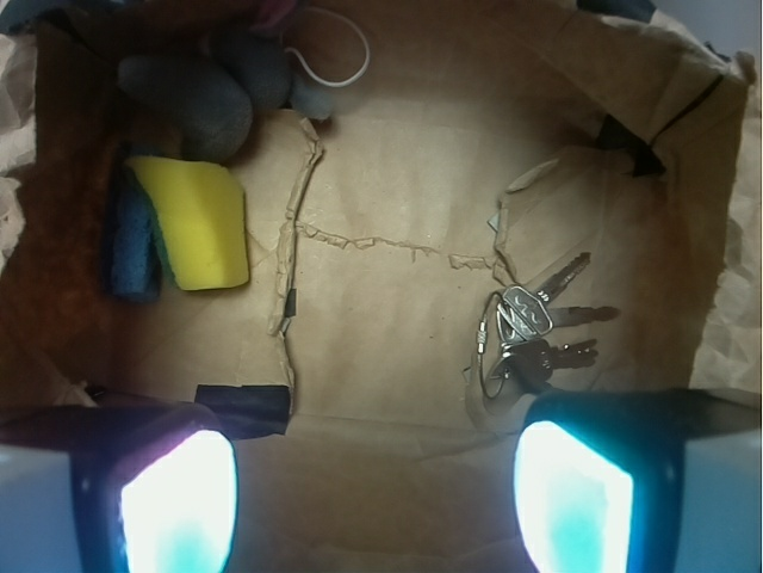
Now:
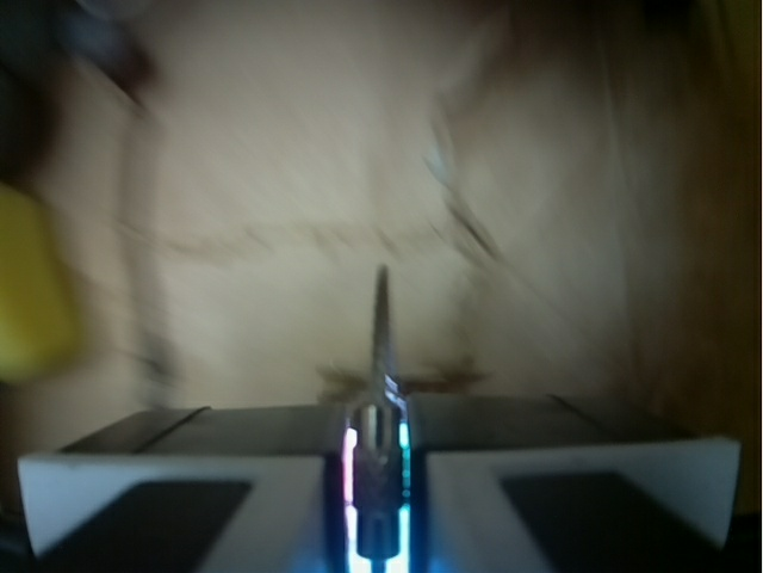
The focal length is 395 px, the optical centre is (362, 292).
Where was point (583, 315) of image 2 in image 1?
[562, 330]
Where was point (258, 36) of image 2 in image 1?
[403, 124]
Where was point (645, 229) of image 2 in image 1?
[608, 286]
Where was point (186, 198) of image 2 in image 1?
[339, 214]
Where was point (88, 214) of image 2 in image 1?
[275, 210]
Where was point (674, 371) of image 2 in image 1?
[611, 374]
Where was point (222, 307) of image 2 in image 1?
[347, 284]
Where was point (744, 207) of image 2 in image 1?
[665, 284]
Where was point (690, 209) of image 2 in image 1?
[636, 280]
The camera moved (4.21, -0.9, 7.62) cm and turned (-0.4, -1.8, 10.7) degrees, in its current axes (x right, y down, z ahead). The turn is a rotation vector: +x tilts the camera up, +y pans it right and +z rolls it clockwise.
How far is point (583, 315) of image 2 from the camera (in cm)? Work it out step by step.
In image 1: (562, 330)
Lens distortion: small
With the camera's turn undone = (562, 330) rotated by (0.4, 1.8, -10.7) degrees = (581, 288)
Shift in y = 288 − 315 = -27 px
Pixels from centre = 288 − 292 = -4 px
Depth = (focal length × move down − pixels from centre × move ahead) / shift = (395 × (-0.9) − (-4) × 7.62) / (-27) = (-355.5 − (-30.48)) / (-27) = -325.02 / (-27) = 12.0 cm
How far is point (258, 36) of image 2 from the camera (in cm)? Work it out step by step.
In image 1: (403, 124)
Lens distortion: too large to triangulate
Estimated depth ≈ 11.6 cm
